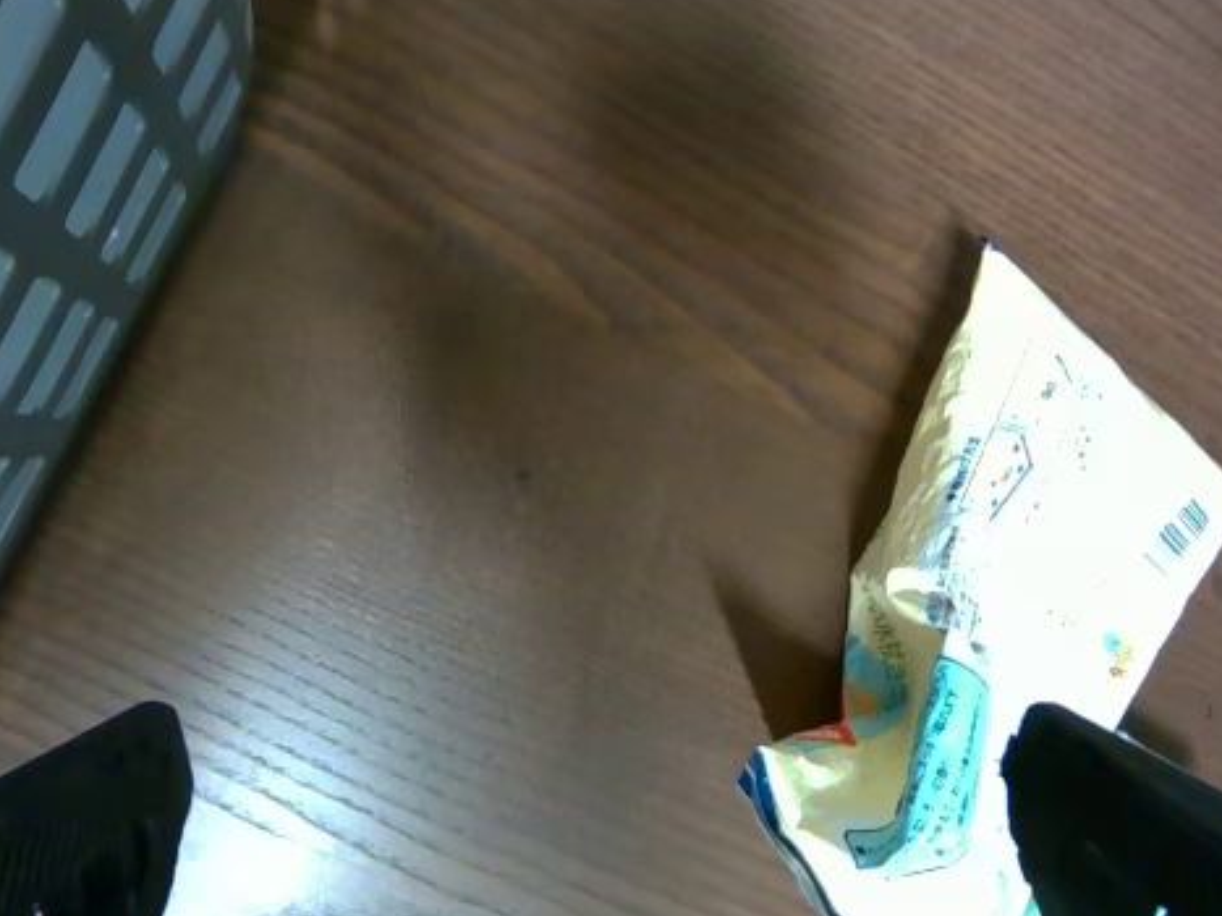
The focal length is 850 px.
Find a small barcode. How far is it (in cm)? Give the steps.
Position in the image: (1186, 527)
Endpoints: (1152, 564), (1200, 509)
Apparent size = √((1200 - 1152)² + (564 - 509)²) = 73 px
Physical size ≈ 2.4 cm
Depth = focal length × physical size / apparent size = 850 × 2.4 / 73 = 27.9 cm
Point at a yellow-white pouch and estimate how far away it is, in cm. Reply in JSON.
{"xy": [1063, 516], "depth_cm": 24.8}
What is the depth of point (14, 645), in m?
0.240
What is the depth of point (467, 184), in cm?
26.9
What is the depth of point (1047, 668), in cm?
25.7
